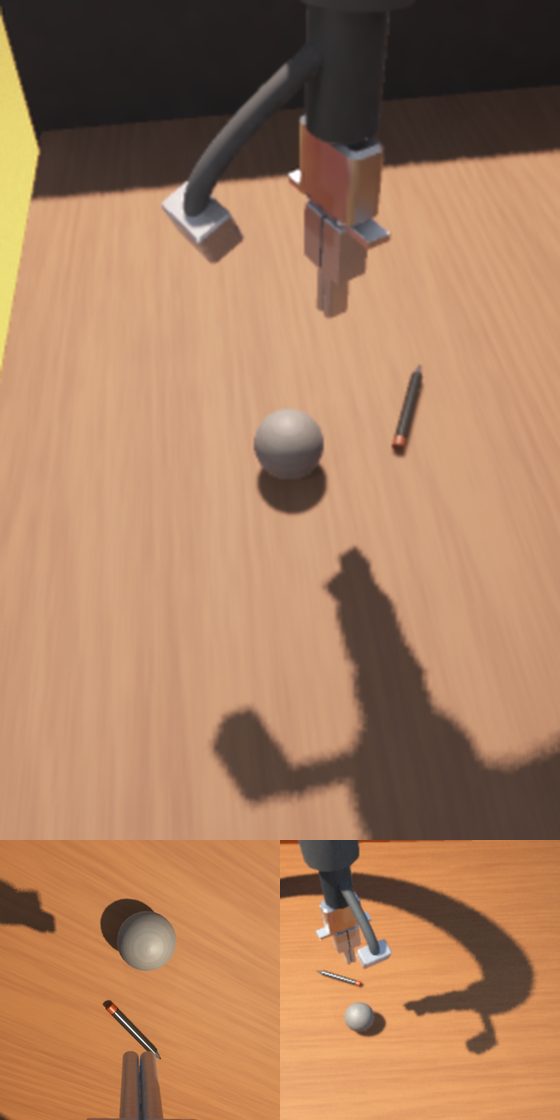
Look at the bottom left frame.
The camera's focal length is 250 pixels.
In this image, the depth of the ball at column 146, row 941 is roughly 212 millimetres.
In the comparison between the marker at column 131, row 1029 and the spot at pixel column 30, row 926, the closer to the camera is the spot at pixel column 30, row 926.
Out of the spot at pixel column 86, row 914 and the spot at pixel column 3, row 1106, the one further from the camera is the spot at pixel column 3, row 1106.
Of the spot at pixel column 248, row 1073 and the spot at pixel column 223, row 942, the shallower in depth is the spot at pixel column 223, row 942.
